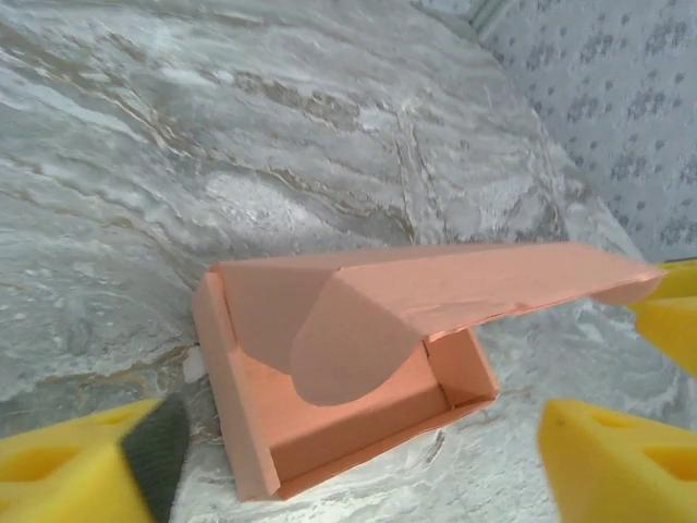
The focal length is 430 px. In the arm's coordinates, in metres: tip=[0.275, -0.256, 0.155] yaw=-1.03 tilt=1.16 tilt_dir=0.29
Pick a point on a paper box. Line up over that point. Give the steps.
Paper box: pixel (342, 354)
Spot straight below the gripper: (207, 502)
Gap right in the image ≈ -0.001 m
Gap up in the image ≈ 0.018 m
Image right, in the arm's axes = (cos(yaw), sin(yaw)) = (cos(-1.03), sin(-1.03)) = (0.515, -0.857)
Image up, in the arm's axes = (-sin(yaw), cos(yaw)) = (0.857, 0.515)
Move = gap right * image right + gap up * image up = -0.001 * (0.515, -0.857) + 0.018 * (0.857, 0.515) = (0.015, 0.010) m
Target = tip + move = (0.275, -0.256) + (0.015, 0.010) = (0.290, -0.246) m
Distance to move = sqrt(0.015^2 + 0.010^2) = 0.018 m
Lined up already (within 0.02 m)? 0.018 < 0.02, so yes
